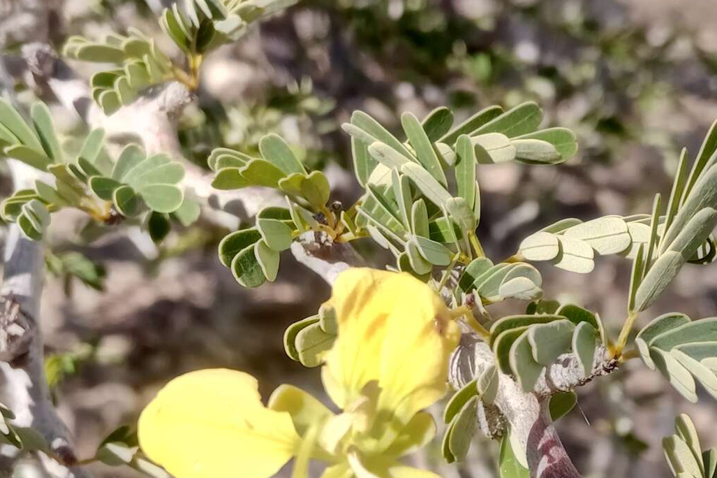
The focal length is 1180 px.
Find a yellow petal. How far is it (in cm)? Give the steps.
Pixel: (216, 430)
Endpoints: (141, 416), (297, 446)
Apparent span = √((297 − 141)² + (446 − 416)²) = 159 px
Real span ≈ 2.0 cm
Distance from the camera = focal length × real span ÷ apparent span = 1180 × 2.0 ÷ 159 = 14.8 cm
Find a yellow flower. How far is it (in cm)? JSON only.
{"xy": [341, 441], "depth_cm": 14.7}
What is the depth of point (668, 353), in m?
0.146
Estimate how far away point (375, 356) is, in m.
0.145
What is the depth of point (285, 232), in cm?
16.0
